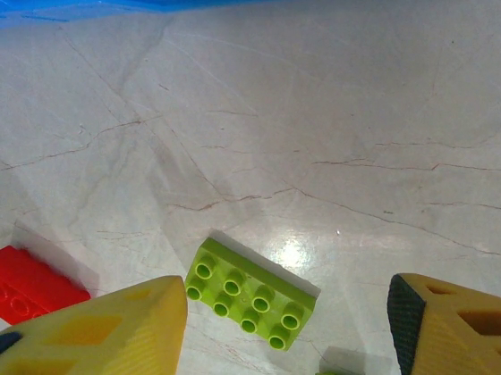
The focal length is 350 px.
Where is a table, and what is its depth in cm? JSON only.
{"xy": [358, 125], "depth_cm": 14.5}
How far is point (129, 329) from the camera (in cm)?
6.4
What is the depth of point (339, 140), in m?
0.149
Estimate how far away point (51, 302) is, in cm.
20.1
